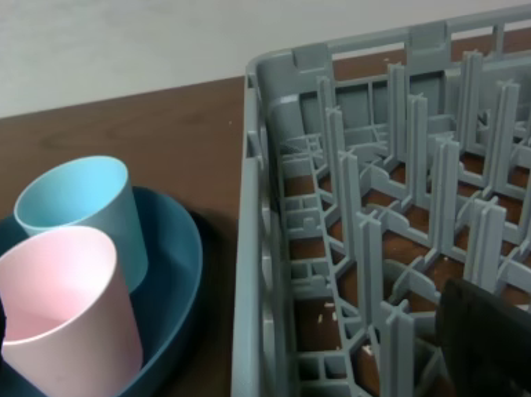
gripper pushed 40 cm where it points... still short of the plate at x=179, y=276?
=> no
L/R offset to the plate at x=179, y=276 from the tips? Tell me briefly.
=> Should be 2.1 cm left.
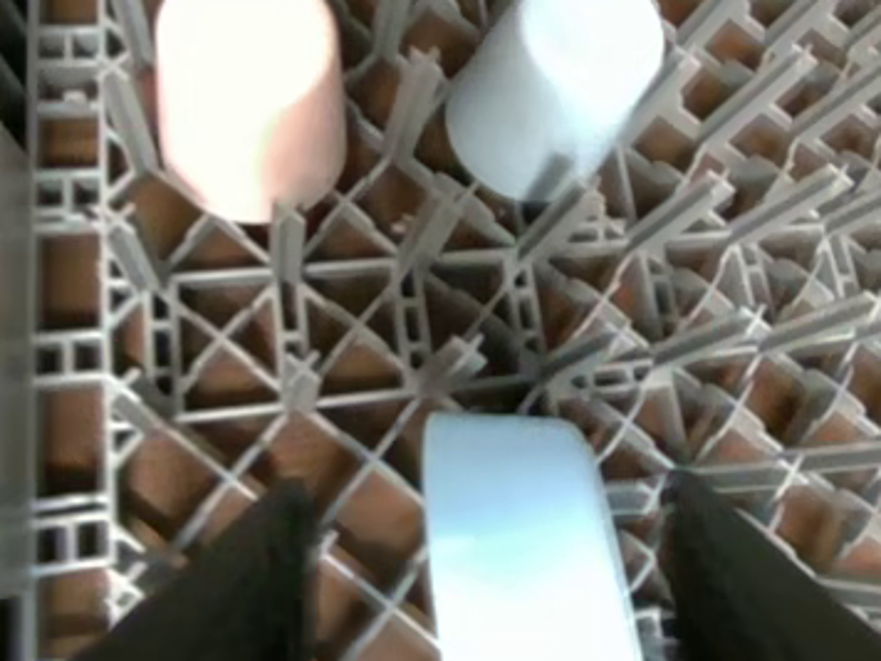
gripper pushed 8.5 cm where it points... still short of the pinkish cup at x=251, y=87?
=> yes
L/R offset to the light blue cup at x=555, y=75 from the tips? Tell me briefly.
=> Should be 3.1 cm right.
